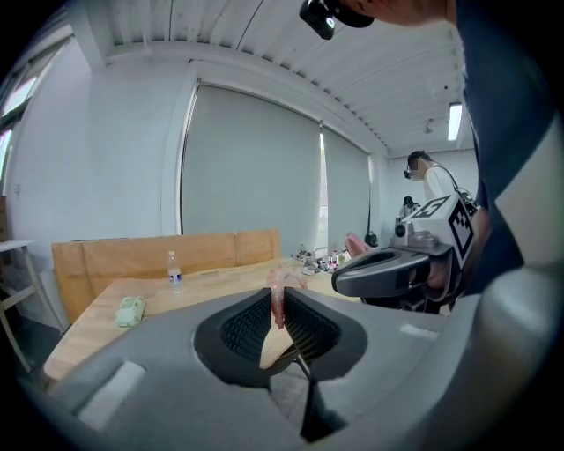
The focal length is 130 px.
Between point (294, 244) and point (349, 329), the greater distance from the camera belongs to point (294, 244).
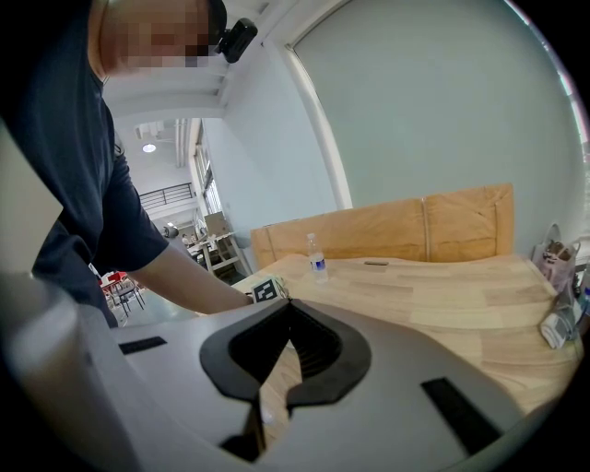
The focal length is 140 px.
Between point (399, 306) and point (195, 175), the greater distance from the camera belongs to point (195, 175).
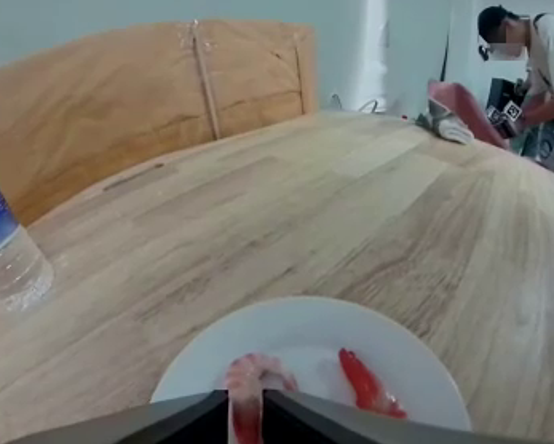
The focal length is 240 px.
Between point (387, 95) and point (388, 393), the greater distance from the camera belongs to point (387, 95).
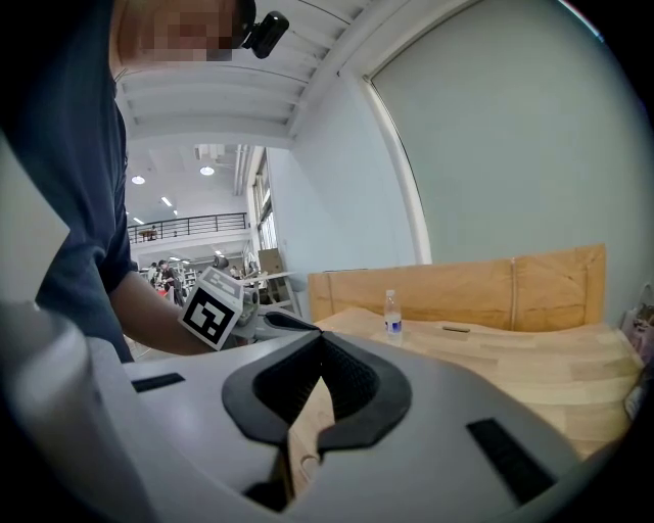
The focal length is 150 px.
Between point (361, 288) and point (319, 280), the greater distance from the camera belongs to point (319, 280).
